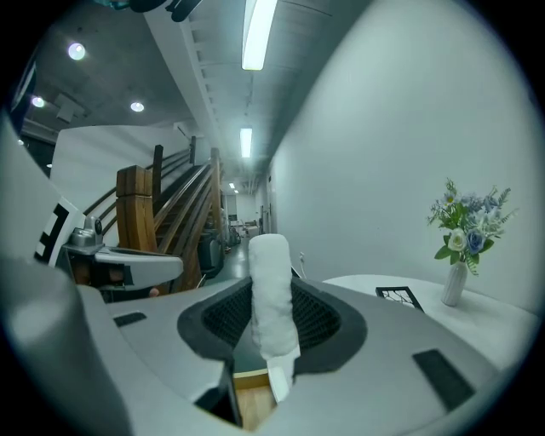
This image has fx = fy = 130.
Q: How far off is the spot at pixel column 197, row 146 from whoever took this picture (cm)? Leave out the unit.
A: 390.4
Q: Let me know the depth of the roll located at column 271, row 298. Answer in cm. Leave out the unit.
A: 8.9
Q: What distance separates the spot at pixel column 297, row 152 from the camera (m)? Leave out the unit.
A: 1.415
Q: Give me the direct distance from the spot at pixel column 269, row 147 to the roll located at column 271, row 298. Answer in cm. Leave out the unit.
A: 336.5
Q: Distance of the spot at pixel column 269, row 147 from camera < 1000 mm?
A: no
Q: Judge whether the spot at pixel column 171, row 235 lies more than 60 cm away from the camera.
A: yes
